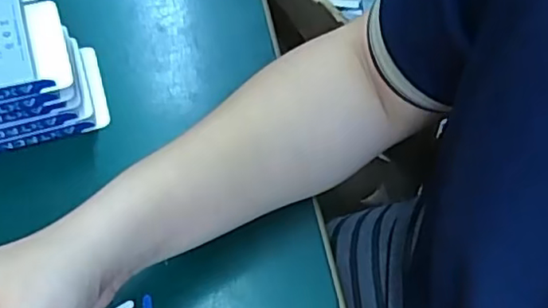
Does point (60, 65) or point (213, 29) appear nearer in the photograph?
point (60, 65)

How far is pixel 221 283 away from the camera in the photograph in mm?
367

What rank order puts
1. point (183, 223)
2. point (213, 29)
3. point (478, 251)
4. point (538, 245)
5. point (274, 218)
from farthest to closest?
point (213, 29) → point (274, 218) → point (183, 223) → point (478, 251) → point (538, 245)

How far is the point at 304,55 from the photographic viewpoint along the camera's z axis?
38.4cm

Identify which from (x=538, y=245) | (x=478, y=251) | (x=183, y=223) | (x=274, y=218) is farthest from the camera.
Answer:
(x=274, y=218)

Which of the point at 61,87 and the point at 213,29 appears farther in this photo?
the point at 213,29

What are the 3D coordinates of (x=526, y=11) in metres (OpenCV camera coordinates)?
(0.099, -0.055, 0.242)

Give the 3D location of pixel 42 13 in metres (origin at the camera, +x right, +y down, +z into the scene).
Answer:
(-0.157, -0.093, 0.416)

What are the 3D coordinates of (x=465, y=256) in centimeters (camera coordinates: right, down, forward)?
(9.3, 5.1, 28.6)

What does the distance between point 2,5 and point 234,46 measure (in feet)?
0.530

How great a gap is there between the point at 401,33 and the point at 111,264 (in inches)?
7.92

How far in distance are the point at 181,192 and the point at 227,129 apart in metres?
0.047

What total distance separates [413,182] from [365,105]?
0.289 m

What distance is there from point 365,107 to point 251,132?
0.072m

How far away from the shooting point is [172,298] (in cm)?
36.3

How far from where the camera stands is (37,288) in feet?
0.845

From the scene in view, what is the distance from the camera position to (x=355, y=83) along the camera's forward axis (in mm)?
363

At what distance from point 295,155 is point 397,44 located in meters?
0.085

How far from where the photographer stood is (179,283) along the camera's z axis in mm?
367

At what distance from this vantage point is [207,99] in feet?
1.471

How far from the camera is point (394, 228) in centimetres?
53.1

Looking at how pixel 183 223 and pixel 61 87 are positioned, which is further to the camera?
pixel 61 87

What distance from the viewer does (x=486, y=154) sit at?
272 millimetres
